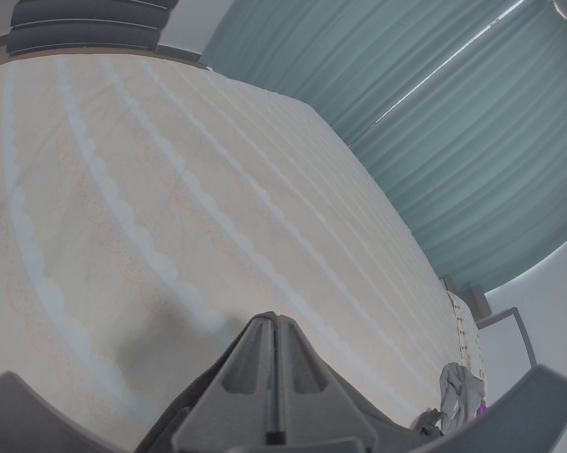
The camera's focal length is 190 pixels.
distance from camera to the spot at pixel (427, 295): 0.61 m
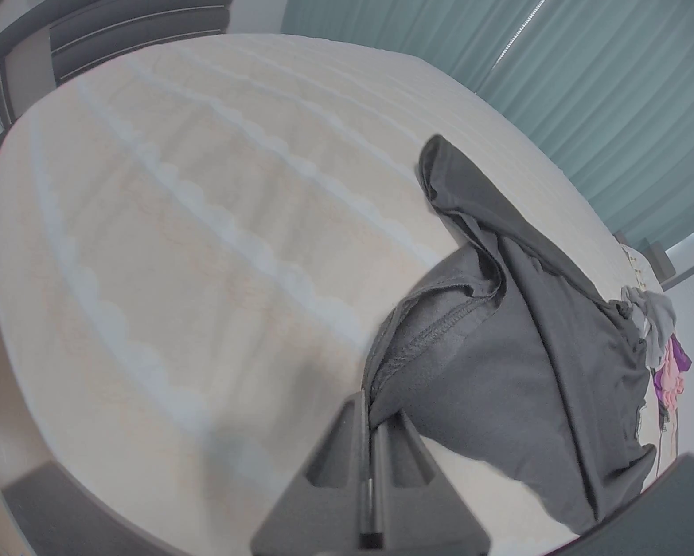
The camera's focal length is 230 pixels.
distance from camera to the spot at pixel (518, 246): 0.19 m
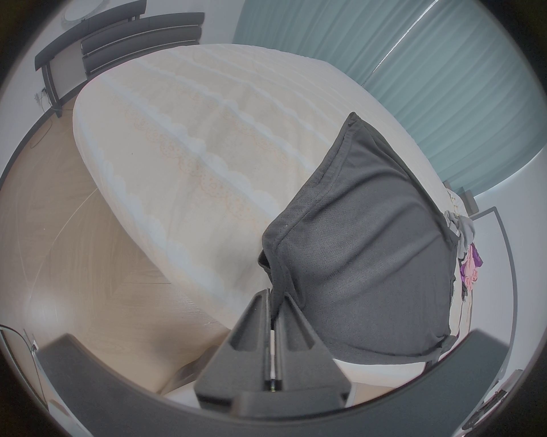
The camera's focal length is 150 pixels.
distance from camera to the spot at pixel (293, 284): 0.11 m
